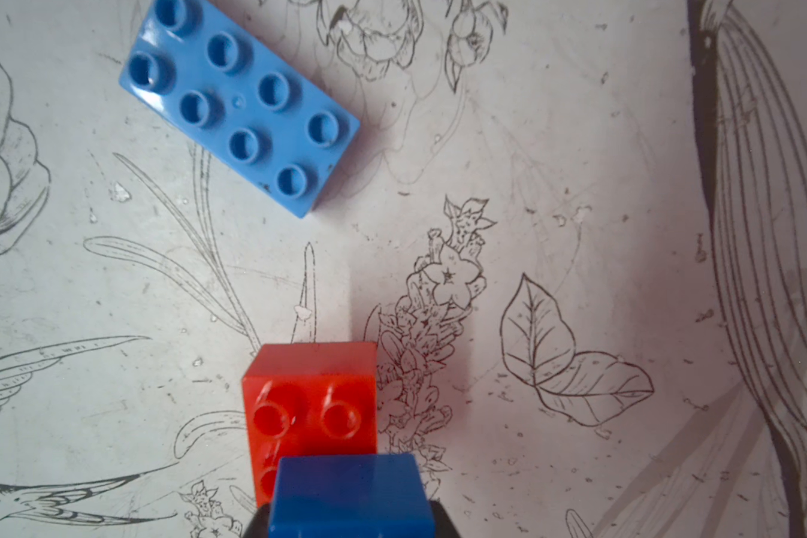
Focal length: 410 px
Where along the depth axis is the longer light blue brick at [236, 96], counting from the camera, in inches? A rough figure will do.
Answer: 5 in.
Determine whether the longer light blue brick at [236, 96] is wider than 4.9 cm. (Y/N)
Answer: N
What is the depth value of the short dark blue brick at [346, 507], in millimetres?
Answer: Depth: 80 mm.
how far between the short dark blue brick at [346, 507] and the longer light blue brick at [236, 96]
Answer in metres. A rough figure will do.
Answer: roughly 0.10 m
